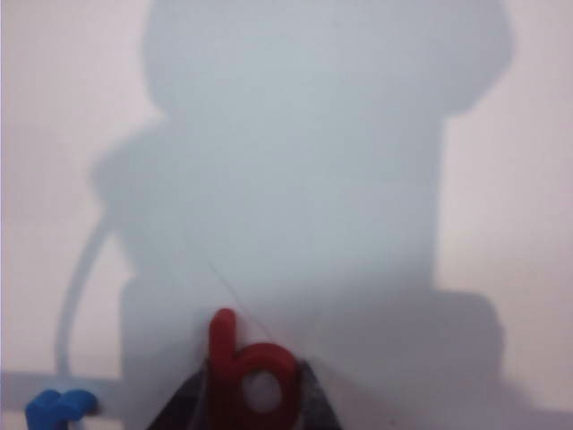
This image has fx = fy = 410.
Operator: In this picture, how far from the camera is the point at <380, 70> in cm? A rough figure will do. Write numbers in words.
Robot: Nine centimetres.
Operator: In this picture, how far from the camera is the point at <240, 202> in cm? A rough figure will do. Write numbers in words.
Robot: Nine centimetres.
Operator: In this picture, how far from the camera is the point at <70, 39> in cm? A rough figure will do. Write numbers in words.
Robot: Nine centimetres.
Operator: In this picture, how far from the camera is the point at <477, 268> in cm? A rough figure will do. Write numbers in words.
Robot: Nine centimetres.
